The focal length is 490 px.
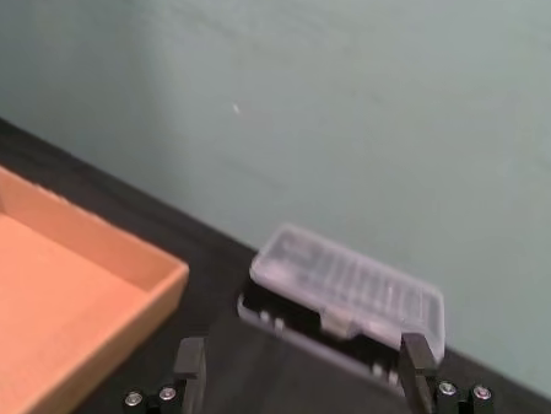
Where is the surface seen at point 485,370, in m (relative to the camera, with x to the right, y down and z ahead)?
(0.186, 0.145, 0.439)

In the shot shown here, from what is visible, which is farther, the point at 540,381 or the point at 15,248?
the point at 540,381

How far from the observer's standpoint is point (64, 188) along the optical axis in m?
0.472

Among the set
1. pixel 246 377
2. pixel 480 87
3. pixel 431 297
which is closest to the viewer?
pixel 246 377

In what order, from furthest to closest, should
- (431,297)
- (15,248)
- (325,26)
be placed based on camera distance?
(325,26) > (431,297) > (15,248)

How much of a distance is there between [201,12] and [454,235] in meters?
0.492

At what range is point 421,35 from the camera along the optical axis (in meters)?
0.609

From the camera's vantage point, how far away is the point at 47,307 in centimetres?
33.5

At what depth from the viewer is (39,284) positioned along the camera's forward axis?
352 millimetres

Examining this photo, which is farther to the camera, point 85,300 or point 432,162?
point 432,162

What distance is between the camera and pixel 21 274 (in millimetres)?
354

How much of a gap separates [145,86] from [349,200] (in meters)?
0.386

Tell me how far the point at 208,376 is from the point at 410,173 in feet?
1.458

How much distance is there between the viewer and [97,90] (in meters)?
0.834

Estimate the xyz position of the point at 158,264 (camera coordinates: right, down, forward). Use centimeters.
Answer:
(-9.0, 4.4, 37.2)

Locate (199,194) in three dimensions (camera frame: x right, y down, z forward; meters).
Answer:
(-0.130, -0.022, 0.824)

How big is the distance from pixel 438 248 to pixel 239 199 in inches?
12.44

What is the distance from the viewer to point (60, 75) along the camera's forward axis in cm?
85.7

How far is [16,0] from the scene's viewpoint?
0.843 m

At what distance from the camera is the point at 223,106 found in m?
0.750

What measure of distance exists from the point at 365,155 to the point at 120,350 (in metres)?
0.474

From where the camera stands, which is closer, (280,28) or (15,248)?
(15,248)

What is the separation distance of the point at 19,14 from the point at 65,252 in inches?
26.43
